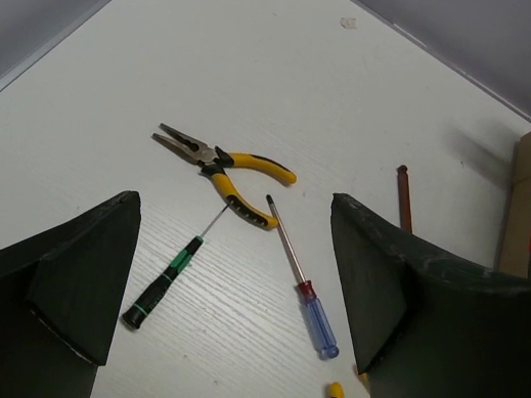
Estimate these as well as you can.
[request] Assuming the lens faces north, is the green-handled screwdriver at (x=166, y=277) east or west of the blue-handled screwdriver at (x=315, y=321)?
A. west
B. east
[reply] A. west
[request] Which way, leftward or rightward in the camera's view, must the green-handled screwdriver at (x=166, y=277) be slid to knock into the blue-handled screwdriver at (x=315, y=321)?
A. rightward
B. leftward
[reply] A. rightward
